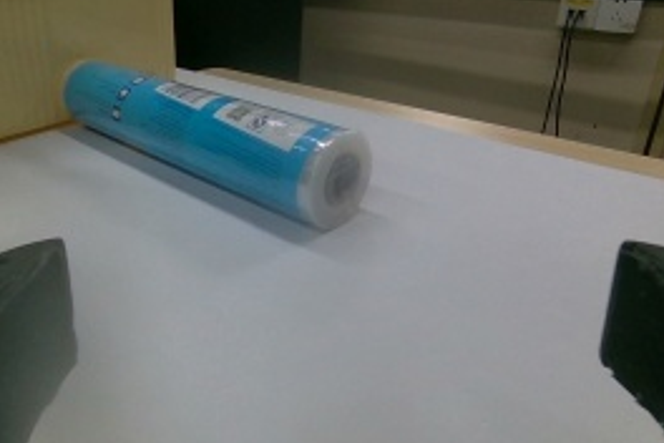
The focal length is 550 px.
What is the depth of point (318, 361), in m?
0.232
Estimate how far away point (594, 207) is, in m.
0.343
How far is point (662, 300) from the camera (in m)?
0.077
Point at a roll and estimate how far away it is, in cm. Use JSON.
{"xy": [280, 157], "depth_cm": 31.2}
